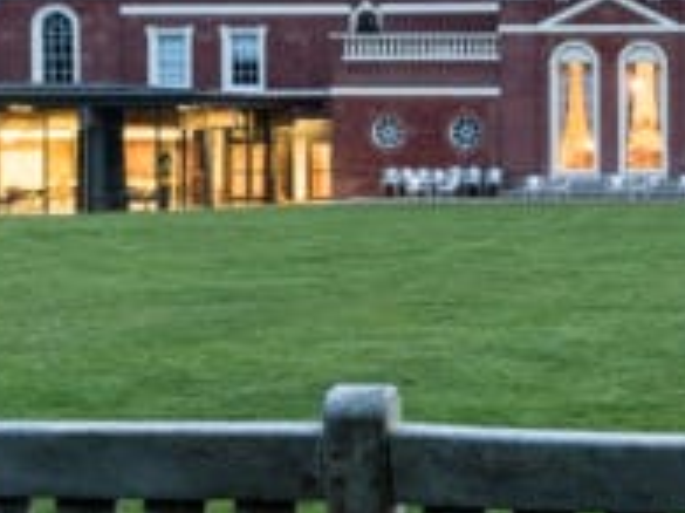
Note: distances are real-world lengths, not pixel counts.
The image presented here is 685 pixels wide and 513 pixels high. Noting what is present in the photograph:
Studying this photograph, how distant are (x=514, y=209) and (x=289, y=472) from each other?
4001 cm

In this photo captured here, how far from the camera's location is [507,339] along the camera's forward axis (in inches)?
568

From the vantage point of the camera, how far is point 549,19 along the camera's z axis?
2230 inches

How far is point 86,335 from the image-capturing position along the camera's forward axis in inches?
615

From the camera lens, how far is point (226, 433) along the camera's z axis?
2.48m

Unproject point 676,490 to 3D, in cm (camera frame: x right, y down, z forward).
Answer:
(35, 25, 229)

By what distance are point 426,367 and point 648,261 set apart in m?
10.1

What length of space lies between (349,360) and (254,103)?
4490 centimetres

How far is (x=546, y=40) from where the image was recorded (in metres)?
56.5

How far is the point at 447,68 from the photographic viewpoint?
5798 centimetres

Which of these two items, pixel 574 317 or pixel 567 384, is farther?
pixel 574 317

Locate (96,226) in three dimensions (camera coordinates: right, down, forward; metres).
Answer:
(-3.57, -0.50, 35.99)

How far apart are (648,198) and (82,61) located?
78.0ft

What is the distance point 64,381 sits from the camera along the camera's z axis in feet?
42.3

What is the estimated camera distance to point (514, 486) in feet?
7.77

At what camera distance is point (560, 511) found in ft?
7.75

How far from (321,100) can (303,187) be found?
2.47 m

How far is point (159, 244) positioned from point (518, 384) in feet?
56.8

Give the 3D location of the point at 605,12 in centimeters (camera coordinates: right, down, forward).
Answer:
(674, -630, 5601)
